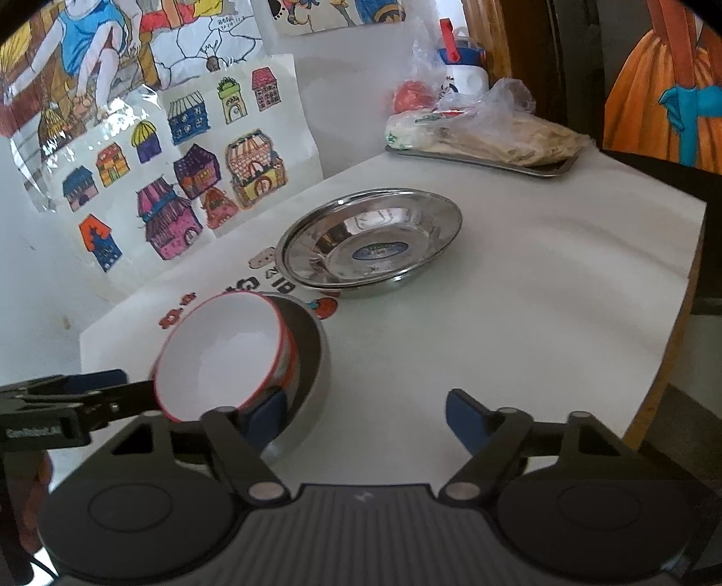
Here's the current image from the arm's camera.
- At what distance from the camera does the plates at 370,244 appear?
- I'd say 31.0 cm.
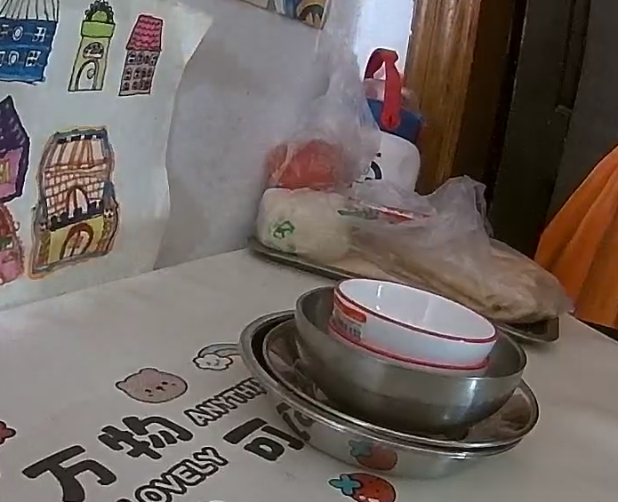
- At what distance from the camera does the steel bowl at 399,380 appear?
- I'd say 30.5 cm.
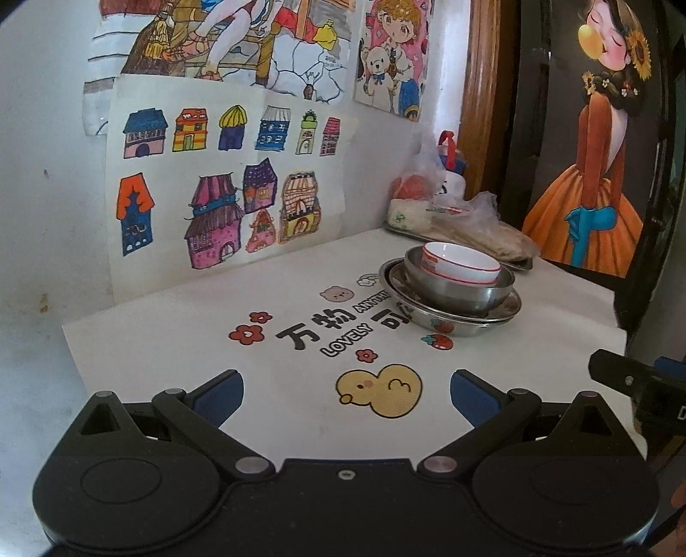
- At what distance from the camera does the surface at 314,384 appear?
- I'd say 23.0 cm.
